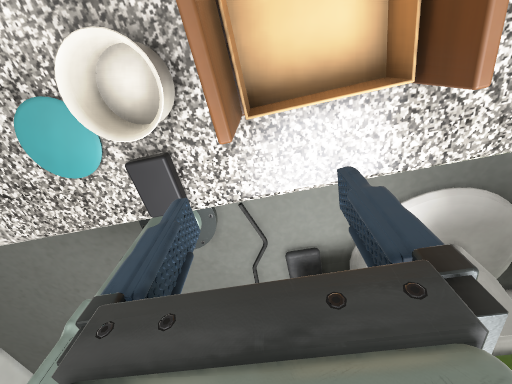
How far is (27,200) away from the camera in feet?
1.213

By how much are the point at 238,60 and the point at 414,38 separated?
6.27 inches

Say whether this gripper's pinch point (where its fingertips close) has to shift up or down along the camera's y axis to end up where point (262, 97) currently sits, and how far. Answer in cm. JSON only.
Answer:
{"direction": "up", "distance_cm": 11.6}

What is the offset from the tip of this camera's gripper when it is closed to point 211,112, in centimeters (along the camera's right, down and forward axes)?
(-3.8, -6.6, 2.4)

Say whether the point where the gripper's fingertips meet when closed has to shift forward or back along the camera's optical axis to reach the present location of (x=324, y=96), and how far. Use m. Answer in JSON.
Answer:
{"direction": "forward", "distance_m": 0.085}

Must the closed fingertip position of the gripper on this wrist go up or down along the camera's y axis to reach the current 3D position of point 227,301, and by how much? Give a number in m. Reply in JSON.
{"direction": "down", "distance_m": 0.023}

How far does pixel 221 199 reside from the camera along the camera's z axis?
362 millimetres

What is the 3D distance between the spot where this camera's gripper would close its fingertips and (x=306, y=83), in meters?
0.178

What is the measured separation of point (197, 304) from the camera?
0.210ft

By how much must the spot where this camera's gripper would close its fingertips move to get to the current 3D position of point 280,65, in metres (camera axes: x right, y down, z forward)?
(0.022, -0.144, 0.104)

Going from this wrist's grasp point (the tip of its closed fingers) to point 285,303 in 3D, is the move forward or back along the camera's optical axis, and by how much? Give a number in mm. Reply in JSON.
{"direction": "back", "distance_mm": 95}

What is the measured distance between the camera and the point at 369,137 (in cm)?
31.3

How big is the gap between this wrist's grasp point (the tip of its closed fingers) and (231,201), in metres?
0.216

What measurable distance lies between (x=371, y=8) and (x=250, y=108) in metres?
0.153

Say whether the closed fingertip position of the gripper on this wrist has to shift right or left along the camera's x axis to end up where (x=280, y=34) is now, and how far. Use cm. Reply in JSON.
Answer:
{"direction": "right", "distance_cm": 2.0}

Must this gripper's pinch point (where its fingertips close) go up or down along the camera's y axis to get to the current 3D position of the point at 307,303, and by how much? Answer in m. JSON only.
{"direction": "down", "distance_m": 0.020}

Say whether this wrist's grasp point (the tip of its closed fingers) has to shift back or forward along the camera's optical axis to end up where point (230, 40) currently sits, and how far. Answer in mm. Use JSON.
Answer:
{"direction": "forward", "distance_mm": 52}

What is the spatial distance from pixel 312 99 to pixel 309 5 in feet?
0.297

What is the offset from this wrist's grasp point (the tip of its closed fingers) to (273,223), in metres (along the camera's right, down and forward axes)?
(0.106, 0.193, 1.346)

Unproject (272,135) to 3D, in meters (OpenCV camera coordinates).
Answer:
(0.022, -0.075, 0.315)
